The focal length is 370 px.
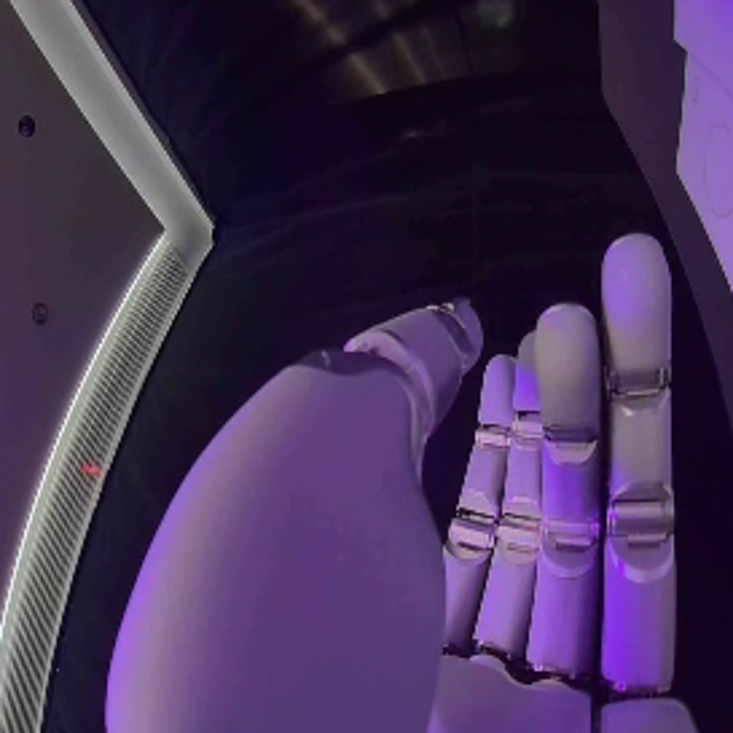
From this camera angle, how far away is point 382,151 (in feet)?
4.553

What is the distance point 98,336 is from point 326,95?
1.244 meters

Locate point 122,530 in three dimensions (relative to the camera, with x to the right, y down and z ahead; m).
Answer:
(-0.905, 0.439, 1.109)

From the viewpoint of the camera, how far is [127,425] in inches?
55.44

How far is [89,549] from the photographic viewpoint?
3.774 feet

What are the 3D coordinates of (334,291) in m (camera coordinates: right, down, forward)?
(-0.100, -0.188, 1.133)

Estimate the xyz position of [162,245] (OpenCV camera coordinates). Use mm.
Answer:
(-1012, -508, 1661)

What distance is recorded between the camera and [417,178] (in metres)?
1.188

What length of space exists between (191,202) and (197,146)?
0.813 feet

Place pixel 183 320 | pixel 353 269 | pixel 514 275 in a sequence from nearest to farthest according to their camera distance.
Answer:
pixel 514 275 → pixel 353 269 → pixel 183 320

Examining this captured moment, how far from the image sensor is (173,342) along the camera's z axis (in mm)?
1542

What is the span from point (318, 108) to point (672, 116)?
4.496ft

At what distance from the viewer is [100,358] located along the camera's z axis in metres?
1.354

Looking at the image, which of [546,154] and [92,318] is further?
[92,318]

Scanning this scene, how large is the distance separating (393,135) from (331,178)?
299 millimetres

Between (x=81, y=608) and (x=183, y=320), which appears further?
(x=183, y=320)

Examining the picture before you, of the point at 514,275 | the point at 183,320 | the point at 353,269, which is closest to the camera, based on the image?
the point at 514,275

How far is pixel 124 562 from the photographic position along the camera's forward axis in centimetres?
102.7

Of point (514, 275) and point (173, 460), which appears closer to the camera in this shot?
point (514, 275)

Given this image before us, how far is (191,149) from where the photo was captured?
68.25 inches

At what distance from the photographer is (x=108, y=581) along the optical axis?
1.024m

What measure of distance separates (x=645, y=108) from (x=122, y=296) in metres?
1.867

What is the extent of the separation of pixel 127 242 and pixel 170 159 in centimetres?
45.7
